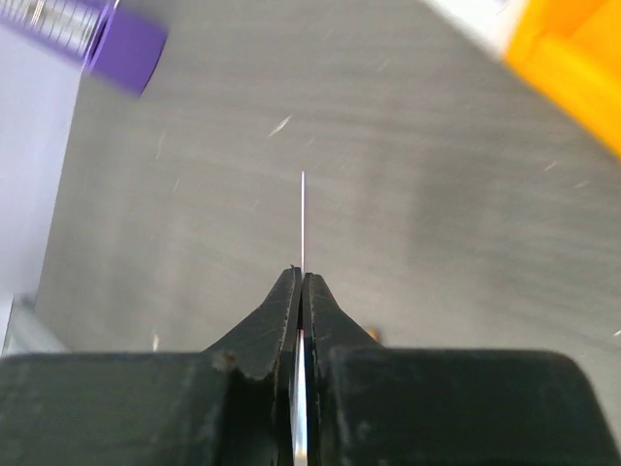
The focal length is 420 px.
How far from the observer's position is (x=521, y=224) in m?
0.279

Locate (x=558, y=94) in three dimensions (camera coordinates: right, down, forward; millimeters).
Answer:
(146, -82, 246)

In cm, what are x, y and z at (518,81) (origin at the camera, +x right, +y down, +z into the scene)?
(14.2, -10.4, 28.5)

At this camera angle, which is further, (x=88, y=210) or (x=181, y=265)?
(x=88, y=210)

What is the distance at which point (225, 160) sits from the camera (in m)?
0.446

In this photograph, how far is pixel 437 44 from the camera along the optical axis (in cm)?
32.0

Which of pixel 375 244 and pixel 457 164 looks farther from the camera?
pixel 375 244

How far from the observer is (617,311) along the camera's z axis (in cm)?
24.6

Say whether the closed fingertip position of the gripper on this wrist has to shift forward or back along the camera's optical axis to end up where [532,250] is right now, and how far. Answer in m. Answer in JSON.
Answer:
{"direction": "forward", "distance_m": 0.125}

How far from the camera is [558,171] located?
268mm

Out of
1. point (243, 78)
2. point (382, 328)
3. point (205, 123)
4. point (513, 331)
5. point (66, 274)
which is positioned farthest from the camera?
point (66, 274)

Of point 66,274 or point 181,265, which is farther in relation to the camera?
point 66,274

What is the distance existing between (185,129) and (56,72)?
1.129 ft

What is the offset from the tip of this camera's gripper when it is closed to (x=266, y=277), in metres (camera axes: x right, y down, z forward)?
(-0.039, 0.025, 0.253)

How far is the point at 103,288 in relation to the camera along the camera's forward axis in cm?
56.6

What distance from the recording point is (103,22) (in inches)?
18.95

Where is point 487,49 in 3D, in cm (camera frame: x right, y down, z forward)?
(12.6, -13.1, 29.9)

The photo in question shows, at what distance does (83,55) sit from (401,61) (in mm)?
382

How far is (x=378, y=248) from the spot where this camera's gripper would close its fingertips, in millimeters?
197

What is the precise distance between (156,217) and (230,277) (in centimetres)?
14.6

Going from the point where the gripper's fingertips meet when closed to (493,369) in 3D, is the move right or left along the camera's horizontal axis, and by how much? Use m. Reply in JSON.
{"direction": "right", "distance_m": 0.018}

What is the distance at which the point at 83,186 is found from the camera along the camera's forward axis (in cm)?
61.7

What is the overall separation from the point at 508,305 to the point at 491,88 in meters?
0.151

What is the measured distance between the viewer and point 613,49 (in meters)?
0.255

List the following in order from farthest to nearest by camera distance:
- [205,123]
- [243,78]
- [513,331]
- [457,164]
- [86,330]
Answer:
1. [86,330]
2. [205,123]
3. [243,78]
4. [457,164]
5. [513,331]

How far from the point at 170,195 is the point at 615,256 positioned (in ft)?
1.415

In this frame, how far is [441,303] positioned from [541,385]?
0.287m
